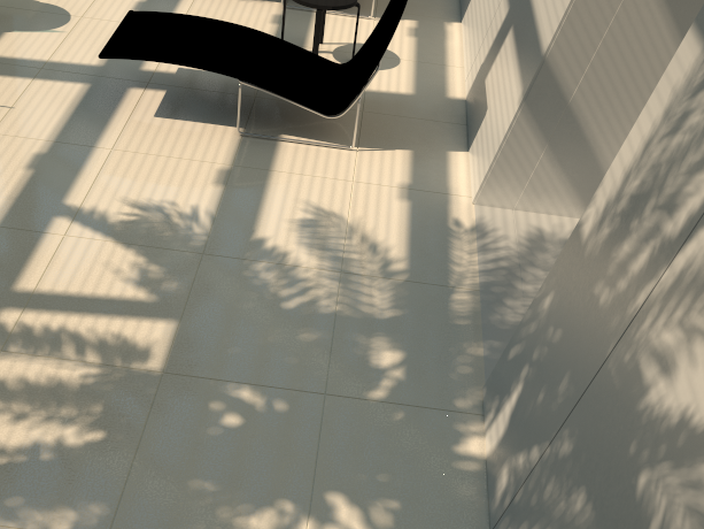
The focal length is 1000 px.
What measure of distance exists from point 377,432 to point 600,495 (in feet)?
5.12

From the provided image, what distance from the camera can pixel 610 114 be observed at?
6447 millimetres

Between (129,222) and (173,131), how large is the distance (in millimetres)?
1278

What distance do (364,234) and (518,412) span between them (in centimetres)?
213

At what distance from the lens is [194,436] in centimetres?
461

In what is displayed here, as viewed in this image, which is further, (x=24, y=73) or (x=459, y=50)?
(x=459, y=50)

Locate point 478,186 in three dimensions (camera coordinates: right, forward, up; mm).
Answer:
(833, 6802, 498)

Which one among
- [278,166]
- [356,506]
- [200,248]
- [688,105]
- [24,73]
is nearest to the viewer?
[688,105]

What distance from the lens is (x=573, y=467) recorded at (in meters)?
3.70

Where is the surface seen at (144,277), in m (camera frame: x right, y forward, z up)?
(-1.17, 5.66, -0.08)

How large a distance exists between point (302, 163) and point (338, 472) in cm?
300

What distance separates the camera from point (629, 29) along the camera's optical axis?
6170mm

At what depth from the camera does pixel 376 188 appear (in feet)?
22.5

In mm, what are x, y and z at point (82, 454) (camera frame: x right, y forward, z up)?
(-1219, 4416, -853)

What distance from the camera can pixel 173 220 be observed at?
622cm

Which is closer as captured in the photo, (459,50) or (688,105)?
(688,105)

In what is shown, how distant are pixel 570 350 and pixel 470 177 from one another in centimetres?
314

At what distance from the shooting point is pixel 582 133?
6.52 meters

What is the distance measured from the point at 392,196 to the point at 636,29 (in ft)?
5.83

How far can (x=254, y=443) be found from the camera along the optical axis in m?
4.61

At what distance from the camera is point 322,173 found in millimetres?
6955

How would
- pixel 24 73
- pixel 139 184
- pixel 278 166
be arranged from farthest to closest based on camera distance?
pixel 24 73, pixel 278 166, pixel 139 184

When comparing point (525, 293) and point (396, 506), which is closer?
point (396, 506)
